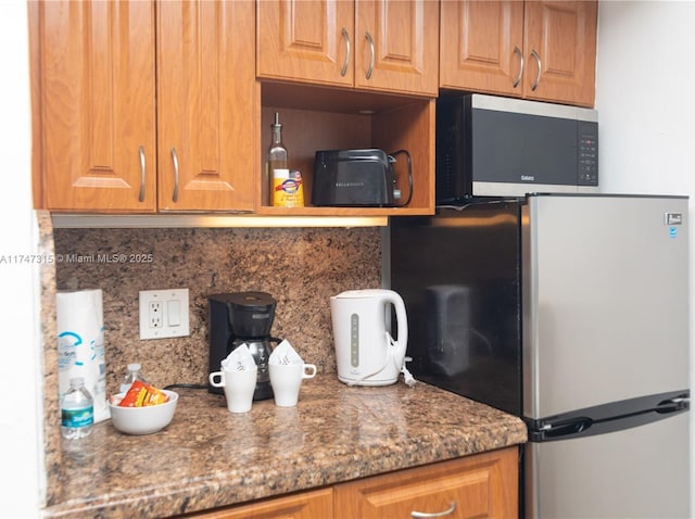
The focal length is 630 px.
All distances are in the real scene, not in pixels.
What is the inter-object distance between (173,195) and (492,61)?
989mm

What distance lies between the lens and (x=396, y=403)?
1.69m

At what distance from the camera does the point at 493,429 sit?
1.50 meters

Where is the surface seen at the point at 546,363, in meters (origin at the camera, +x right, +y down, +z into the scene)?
(0.48, 0.25, 1.52)

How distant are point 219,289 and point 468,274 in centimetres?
72

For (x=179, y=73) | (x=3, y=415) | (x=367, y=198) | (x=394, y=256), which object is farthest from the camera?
(x=394, y=256)

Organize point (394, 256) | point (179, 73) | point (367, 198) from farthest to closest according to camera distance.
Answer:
point (394, 256) → point (367, 198) → point (179, 73)

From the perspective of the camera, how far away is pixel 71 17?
4.25 feet

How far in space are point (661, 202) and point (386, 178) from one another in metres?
0.74

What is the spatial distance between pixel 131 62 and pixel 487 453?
1.21 m

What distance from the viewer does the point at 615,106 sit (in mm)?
1948

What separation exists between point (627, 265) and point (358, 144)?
885 mm

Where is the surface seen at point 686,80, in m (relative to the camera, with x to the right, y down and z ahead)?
(0.95, -0.50, 1.76)

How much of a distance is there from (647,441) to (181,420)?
1.22m

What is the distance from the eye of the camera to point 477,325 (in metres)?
1.67

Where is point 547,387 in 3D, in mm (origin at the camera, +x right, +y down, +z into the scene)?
(486, 310, 1524)

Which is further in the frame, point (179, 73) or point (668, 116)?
point (668, 116)

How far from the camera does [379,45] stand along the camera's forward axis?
5.42 ft

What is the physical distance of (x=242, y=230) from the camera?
1873 mm

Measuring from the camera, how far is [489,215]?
1.62m

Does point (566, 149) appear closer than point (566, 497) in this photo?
No

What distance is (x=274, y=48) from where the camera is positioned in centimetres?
153

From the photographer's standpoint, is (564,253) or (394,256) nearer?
(564,253)
